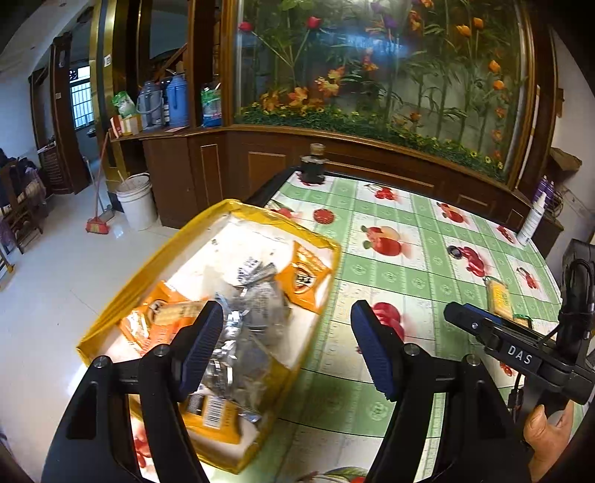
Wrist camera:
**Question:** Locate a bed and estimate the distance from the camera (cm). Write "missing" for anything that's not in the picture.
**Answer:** missing

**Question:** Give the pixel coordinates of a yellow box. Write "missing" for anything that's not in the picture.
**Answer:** (260, 218)

